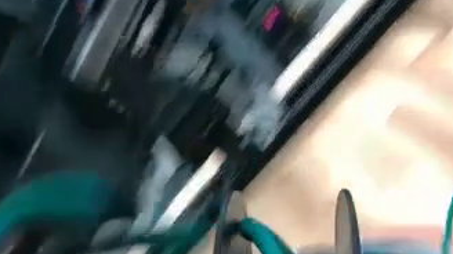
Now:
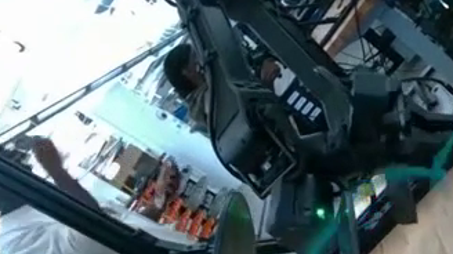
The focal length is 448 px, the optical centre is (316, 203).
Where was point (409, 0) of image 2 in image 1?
[239, 8]
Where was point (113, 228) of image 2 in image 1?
out of view
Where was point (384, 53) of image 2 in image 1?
[214, 58]
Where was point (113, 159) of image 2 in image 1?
out of view
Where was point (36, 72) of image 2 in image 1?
out of view
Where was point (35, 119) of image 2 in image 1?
out of view
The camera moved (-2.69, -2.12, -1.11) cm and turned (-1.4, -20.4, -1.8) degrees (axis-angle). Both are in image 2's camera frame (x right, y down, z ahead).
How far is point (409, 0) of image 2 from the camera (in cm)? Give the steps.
Match in image 1: (239, 8)
Lens distortion: small
Without the rotation = (239, 8) rotated by (1.4, 20.4, 1.8) degrees = (407, -6)
Shift in y = -6 − 0 = -6 px, too small to triangulate
Estimated depth ≈ 233.8 cm
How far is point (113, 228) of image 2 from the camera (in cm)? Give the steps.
Match in image 1: out of view, so can't triangulate
Estimated depth ≈ 64.7 cm
